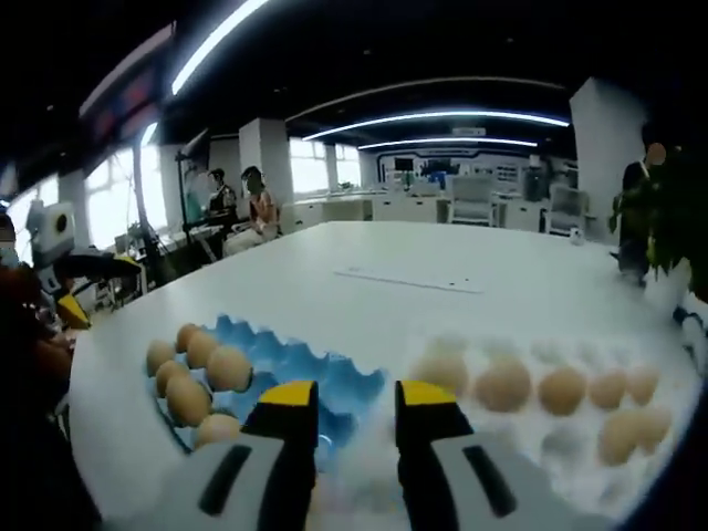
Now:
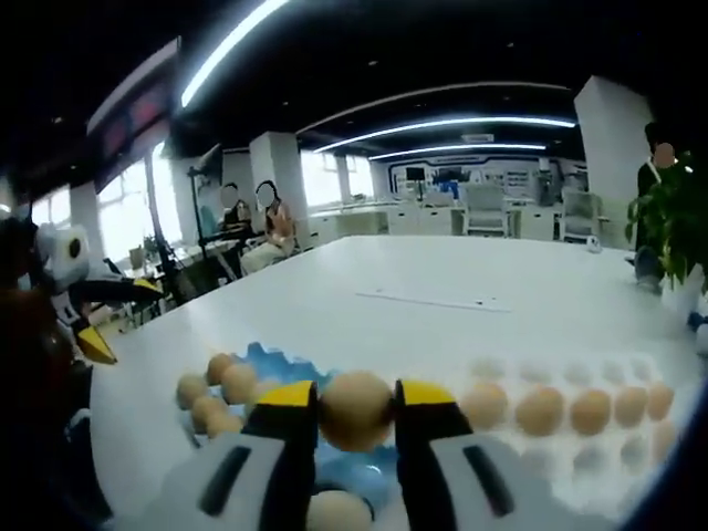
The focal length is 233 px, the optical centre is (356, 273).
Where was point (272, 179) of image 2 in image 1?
[258, 166]
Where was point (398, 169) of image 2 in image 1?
[387, 159]
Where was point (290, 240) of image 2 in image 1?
[272, 226]
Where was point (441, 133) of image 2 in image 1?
[433, 125]
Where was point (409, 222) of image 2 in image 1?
[394, 211]
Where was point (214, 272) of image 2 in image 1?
[196, 257]
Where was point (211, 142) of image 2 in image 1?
[200, 127]
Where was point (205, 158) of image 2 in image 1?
[192, 143]
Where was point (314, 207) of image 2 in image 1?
[301, 194]
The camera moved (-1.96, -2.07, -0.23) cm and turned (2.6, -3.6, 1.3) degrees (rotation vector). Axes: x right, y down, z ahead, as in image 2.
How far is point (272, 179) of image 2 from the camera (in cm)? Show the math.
In image 1: (258, 166)
Lens distortion: too large to triangulate
Depth ≈ 380.2 cm
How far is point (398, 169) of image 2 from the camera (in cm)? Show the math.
In image 1: (387, 159)
Lens distortion: too large to triangulate
Depth ≈ 604.7 cm
